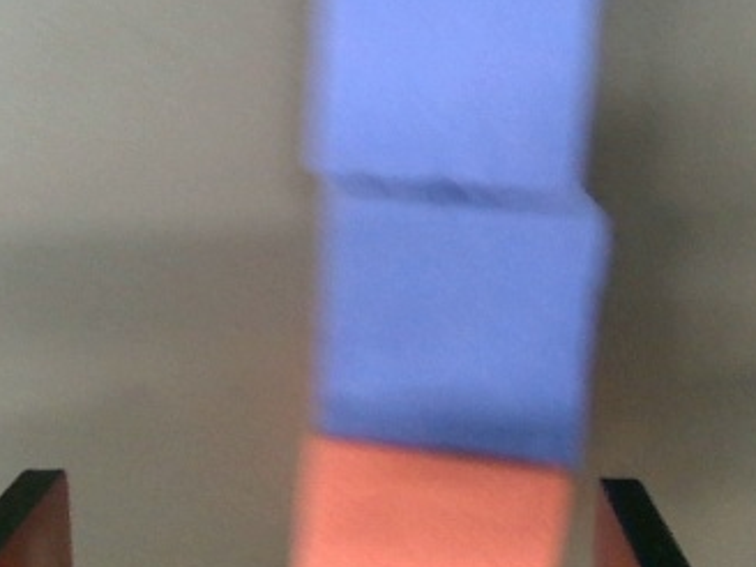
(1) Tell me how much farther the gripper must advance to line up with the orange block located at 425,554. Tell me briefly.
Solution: Around 47 millimetres to go.
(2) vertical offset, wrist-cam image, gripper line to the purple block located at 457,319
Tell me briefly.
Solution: Looks like 28 millimetres up.
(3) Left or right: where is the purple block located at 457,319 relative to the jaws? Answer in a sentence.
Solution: Pretty sure it's right.
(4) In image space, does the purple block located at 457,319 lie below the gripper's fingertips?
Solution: No.
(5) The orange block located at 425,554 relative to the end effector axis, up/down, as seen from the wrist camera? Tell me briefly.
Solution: Looks like 31 millimetres down.
